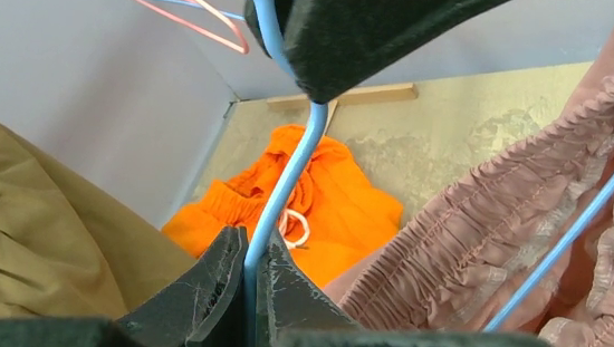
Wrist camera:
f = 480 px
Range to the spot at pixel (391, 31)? That's 7.6 centimeters.
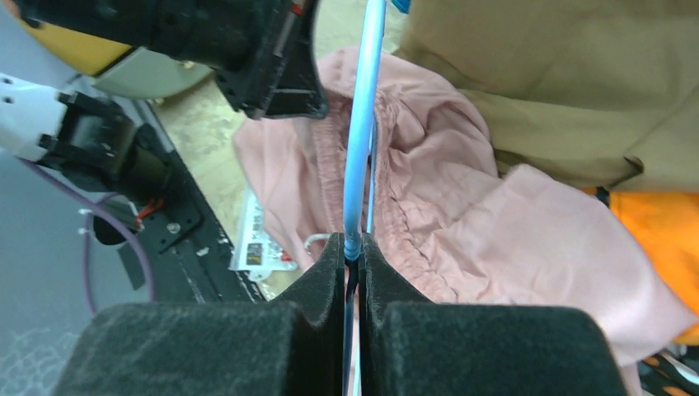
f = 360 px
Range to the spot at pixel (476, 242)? That's 28.9 centimeters.
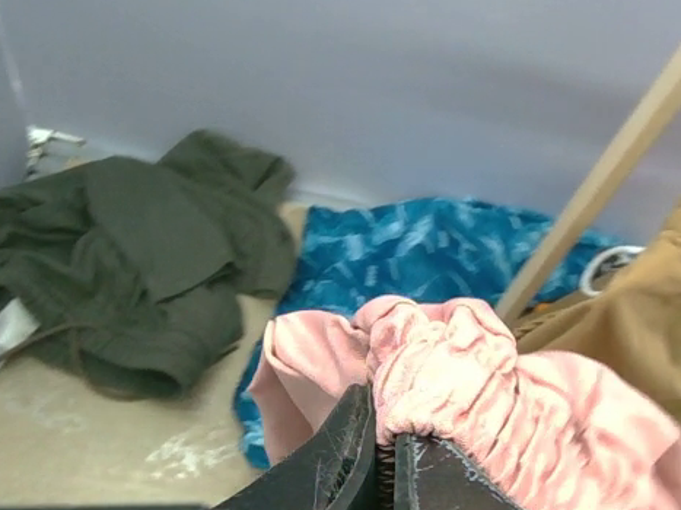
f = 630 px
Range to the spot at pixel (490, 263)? That's 76.9 centimeters.
